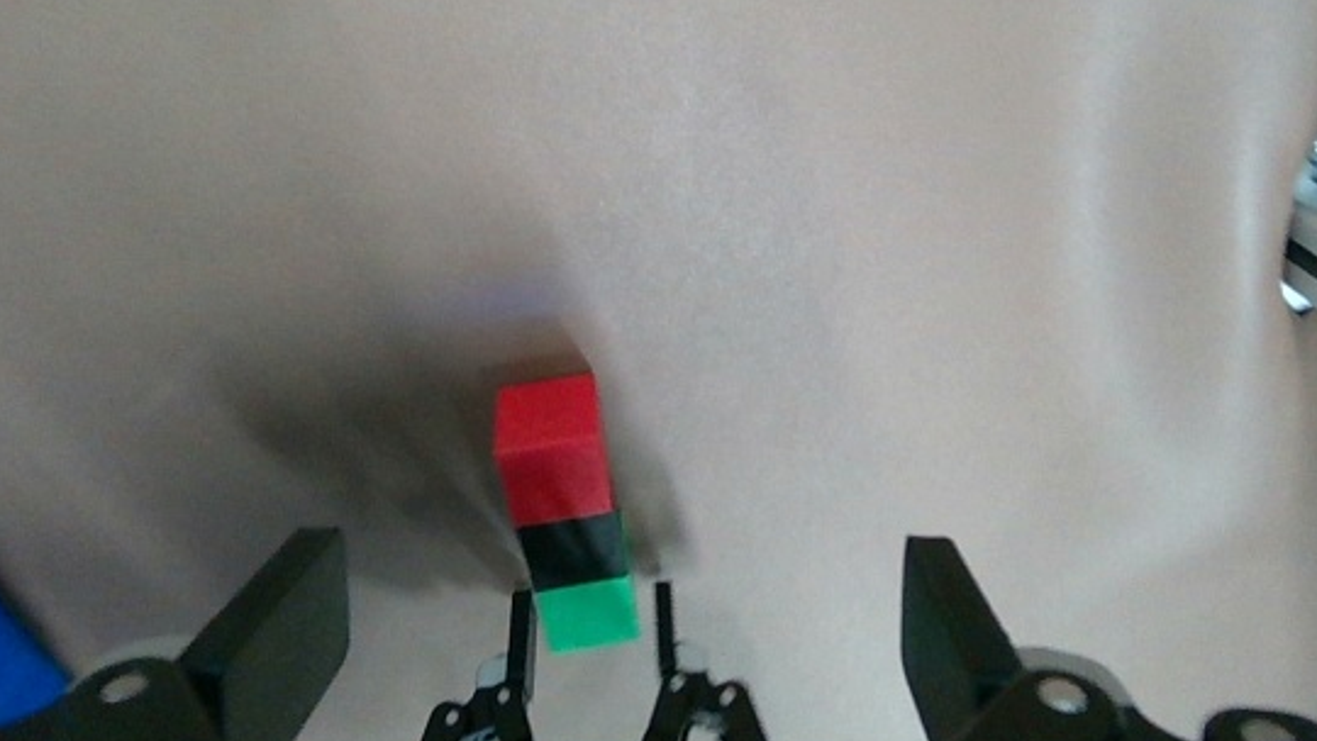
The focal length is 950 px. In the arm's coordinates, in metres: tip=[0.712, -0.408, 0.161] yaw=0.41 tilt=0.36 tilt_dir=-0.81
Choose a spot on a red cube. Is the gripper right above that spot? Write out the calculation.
Red cube: at (549, 447)
Going straight down, the gripper lands at: (587, 223)
Gap right in the picture ≈ -0.016 m
Gap up in the picture ≈ -0.053 m
Picture right, in the arm's axes = (cos(yaw), sin(yaw)) = (cos(0.41), sin(0.41)) = (0.917, 0.399)
Picture up, in the arm's axes = (-sin(yaw), cos(yaw)) = (-0.399, 0.917)
Move = gap right * picture right + gap up * picture up = -0.016 * (0.917, 0.399) + (-0.053) * (-0.399, 0.917) = (0.006, -0.055) m
New position = tip + move = (0.712, -0.408) + (0.006, -0.055) = (0.718, -0.463) m
Length of the move = sqrt(0.006^2 + (-0.055)^2) = 0.055 m
Lined up (within 0.02 m)? 0.055 >= 0.02, so no
